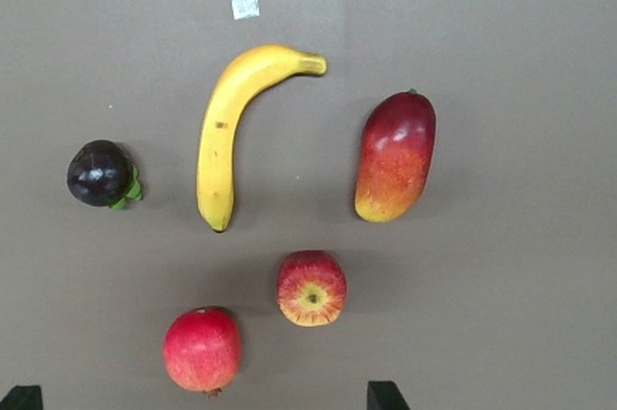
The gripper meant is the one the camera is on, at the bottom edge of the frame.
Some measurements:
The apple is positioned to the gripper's right.
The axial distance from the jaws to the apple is 32.8 centimeters.
